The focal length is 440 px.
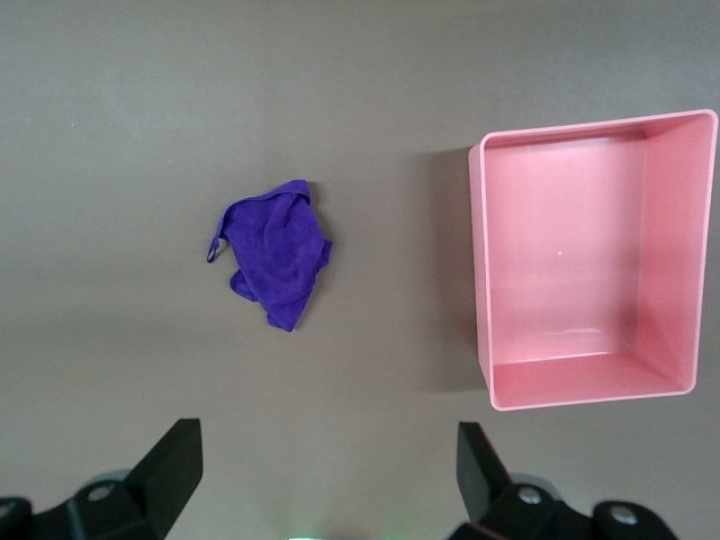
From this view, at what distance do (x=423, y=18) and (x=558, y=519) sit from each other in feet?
1.80

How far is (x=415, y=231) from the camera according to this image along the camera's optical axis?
57.5 centimetres

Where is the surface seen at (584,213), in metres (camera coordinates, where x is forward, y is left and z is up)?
(0.559, -0.286, 0.076)

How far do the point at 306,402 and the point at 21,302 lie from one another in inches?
16.83

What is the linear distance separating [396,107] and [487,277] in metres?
0.24

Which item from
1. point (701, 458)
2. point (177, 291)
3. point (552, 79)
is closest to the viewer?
point (552, 79)

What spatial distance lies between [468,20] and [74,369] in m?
0.71

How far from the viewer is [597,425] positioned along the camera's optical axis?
0.64 m

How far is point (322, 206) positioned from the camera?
0.57m

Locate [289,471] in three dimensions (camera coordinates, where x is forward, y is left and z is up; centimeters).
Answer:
(66.8, 11.3, -30.9)

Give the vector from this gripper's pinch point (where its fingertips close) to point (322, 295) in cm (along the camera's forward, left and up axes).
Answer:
(43.8, 4.5, 2.7)

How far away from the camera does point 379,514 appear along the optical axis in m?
0.68

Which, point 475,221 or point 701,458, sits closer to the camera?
point 475,221

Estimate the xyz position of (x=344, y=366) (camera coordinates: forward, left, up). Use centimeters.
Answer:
(62.5, 2.6, -13.5)

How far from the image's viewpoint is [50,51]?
531mm

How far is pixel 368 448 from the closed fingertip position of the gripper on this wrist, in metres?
0.53

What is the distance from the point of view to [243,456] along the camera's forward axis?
2.175 ft

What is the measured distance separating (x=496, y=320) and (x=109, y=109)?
1.888 feet

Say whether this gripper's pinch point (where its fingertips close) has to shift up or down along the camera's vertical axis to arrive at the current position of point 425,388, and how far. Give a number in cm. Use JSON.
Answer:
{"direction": "down", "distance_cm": 10.9}

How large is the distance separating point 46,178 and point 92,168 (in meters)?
0.07

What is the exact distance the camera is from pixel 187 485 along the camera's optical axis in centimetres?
13.8

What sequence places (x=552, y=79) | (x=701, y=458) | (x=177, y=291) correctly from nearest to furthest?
1. (x=552, y=79)
2. (x=177, y=291)
3. (x=701, y=458)

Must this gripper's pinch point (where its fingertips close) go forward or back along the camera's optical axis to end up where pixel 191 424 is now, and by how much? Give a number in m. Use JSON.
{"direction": "back", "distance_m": 0.020}

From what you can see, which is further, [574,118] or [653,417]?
[653,417]

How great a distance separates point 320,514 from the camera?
686mm

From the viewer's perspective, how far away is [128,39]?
527mm
